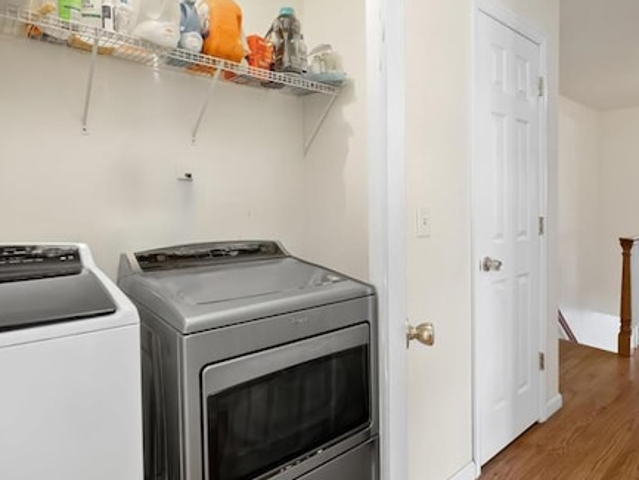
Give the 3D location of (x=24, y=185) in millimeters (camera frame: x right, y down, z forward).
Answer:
(-924, -174, 1442)

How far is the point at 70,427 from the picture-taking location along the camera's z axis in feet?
2.91

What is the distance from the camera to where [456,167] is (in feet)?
6.11

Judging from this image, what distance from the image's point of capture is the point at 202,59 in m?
1.50

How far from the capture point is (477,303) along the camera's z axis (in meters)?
1.98

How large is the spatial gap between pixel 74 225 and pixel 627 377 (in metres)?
3.51

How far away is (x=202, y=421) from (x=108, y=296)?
37 centimetres

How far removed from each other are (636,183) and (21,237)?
667cm

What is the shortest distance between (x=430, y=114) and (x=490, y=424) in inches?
57.8

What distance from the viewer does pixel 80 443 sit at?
899 mm

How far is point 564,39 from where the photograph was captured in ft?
10.8

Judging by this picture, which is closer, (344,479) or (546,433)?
(344,479)

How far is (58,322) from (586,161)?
20.7 feet

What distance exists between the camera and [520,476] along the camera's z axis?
2010mm

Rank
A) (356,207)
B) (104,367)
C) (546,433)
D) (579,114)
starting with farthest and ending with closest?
1. (579,114)
2. (546,433)
3. (356,207)
4. (104,367)

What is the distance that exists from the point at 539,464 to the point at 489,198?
1274mm

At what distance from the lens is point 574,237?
5.55 meters

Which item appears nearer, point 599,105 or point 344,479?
point 344,479

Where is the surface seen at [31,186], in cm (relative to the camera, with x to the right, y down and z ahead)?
(-91, -17, 145)

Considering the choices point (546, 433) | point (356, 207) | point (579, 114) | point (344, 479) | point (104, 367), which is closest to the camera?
point (104, 367)

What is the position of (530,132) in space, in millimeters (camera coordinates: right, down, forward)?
(1134, -579, 2327)

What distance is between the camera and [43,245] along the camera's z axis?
50.8 inches
